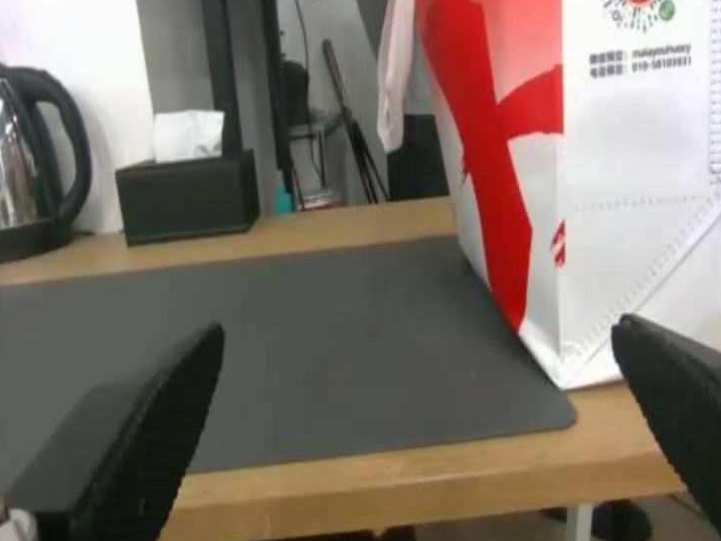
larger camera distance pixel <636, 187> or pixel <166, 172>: pixel <166, 172>
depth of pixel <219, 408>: 340 mm
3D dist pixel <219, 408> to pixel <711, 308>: 321 mm
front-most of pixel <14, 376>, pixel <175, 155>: pixel <14, 376>
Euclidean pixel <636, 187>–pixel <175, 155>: 724 mm
